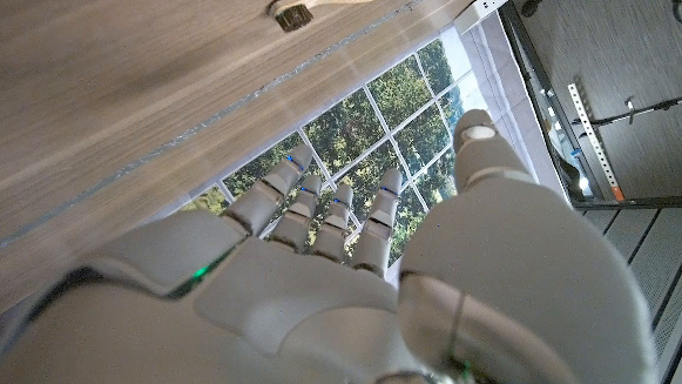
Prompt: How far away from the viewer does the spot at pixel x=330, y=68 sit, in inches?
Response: Roughly 16.1 inches.

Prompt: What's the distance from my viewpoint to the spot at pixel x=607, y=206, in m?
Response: Roughly 1.810 metres.

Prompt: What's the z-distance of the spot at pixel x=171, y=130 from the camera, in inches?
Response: Roughly 9.9 inches.

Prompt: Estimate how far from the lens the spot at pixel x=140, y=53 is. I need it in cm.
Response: Roughly 15.0 centimetres.

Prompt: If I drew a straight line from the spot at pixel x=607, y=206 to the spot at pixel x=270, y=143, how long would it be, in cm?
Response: Roughly 238.6 centimetres.

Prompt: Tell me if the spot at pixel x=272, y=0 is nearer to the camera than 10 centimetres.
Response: No.

